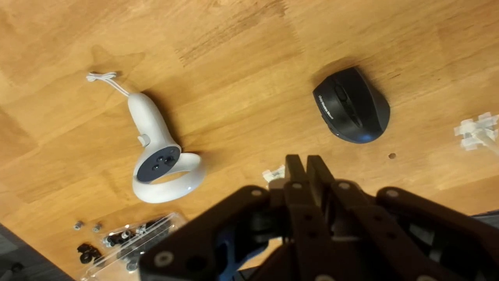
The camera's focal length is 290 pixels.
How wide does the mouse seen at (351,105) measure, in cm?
~6.6 centimetres
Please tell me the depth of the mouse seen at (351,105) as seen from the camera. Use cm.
~31.5 centimetres
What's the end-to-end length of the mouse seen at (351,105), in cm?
~9.4 centimetres
